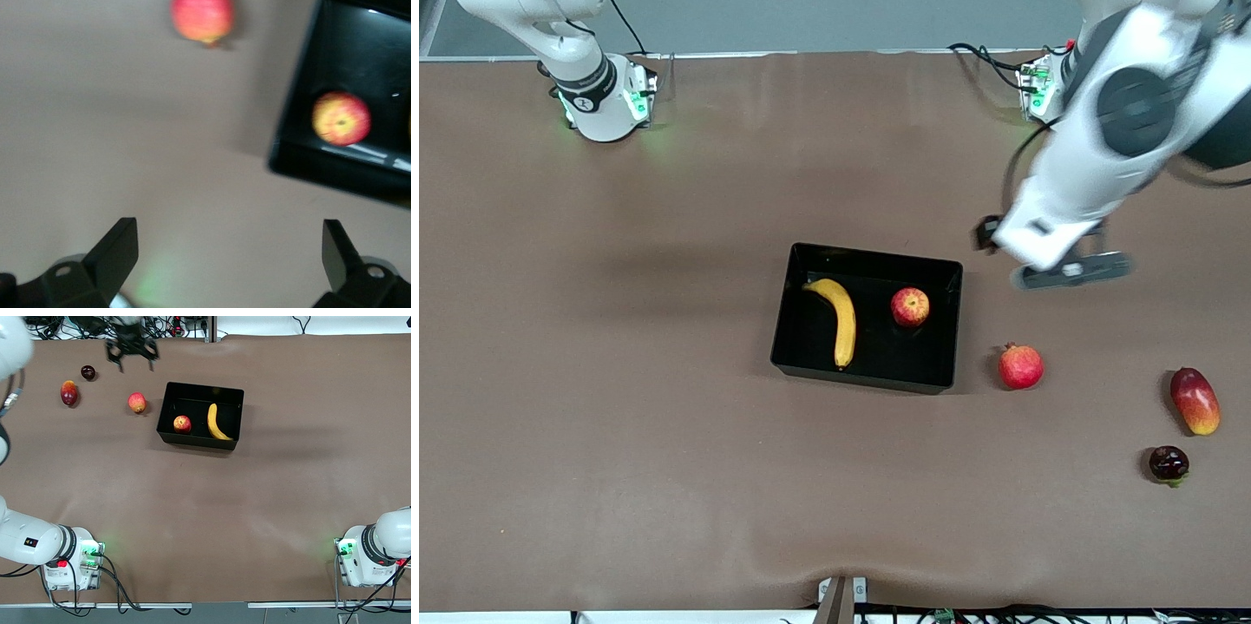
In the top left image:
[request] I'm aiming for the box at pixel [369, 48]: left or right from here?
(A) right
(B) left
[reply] (A)
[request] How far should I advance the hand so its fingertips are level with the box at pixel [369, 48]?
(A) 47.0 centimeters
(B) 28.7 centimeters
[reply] (B)
